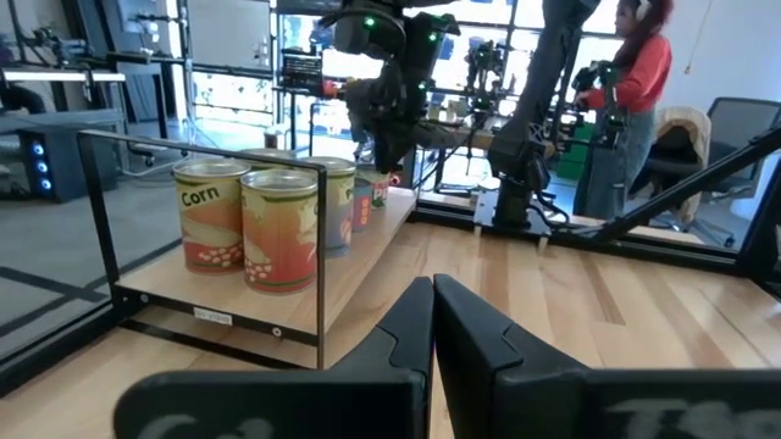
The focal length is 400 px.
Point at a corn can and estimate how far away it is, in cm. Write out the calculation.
Location: (339, 168)
Opposite edges: (327, 157), (349, 246)
Apparent size = sqrt((349 - 327)^2 + (246 - 157)^2) = 92 px
Physical size ≈ 10.3 cm
Distance from the camera = focal length * physical size / apparent size = 400 * 10.3 / 92 = 44.8 cm
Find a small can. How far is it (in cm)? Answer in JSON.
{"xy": [208, 177], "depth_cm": 34.4}
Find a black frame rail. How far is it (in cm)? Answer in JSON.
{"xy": [131, 299], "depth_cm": 36.6}
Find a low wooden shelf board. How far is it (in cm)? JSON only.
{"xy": [217, 293], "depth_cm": 35.1}
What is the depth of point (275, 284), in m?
0.35
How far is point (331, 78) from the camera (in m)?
3.57
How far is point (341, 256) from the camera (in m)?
0.45
